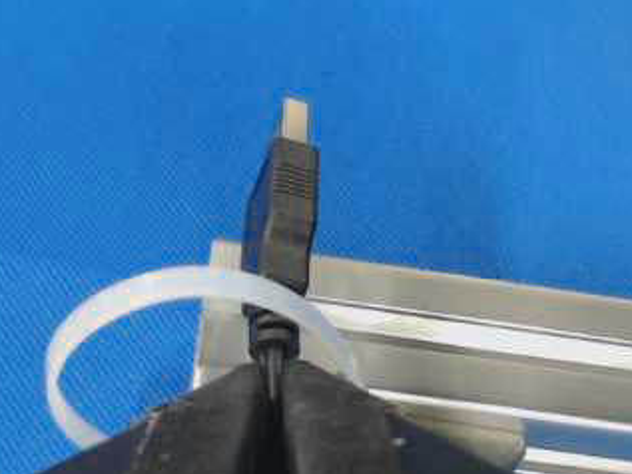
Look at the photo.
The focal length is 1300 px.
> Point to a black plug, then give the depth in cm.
(284, 202), 16.4 centimetres
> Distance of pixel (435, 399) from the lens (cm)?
approximately 21.8 centimetres
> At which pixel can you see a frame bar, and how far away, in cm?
(609, 359), 22.8 centimetres
